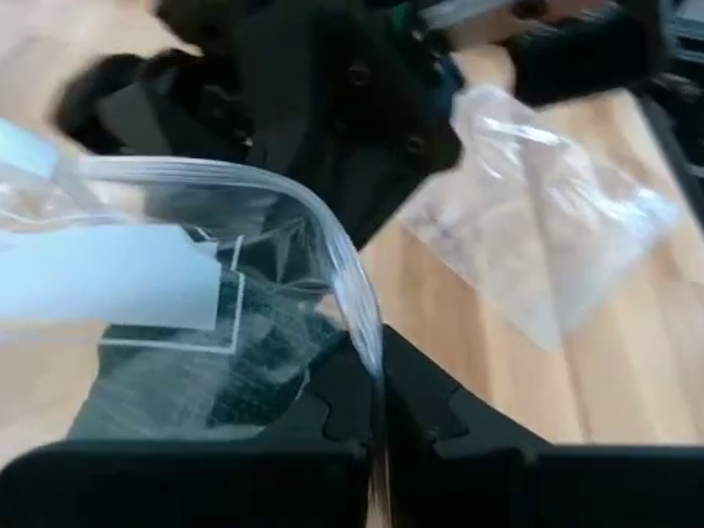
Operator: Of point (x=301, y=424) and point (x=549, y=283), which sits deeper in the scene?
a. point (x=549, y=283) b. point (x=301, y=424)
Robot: a
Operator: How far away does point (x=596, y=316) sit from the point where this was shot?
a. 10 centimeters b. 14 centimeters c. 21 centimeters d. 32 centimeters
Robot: d
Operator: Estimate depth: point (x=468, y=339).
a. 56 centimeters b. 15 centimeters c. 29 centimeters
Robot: c
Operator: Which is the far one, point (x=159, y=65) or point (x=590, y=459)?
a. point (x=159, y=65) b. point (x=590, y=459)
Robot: a
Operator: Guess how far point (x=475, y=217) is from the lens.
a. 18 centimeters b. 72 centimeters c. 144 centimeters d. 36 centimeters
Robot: d
